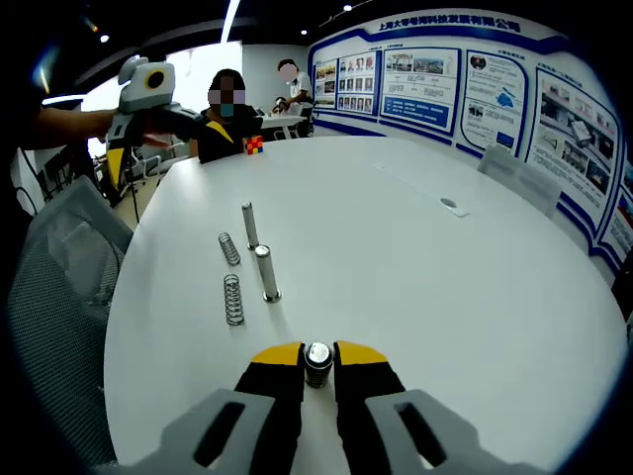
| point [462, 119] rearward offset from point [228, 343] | 129 cm |
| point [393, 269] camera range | 22 cm |
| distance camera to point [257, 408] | 5 cm |
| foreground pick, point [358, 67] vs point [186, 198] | point [186, 198] |
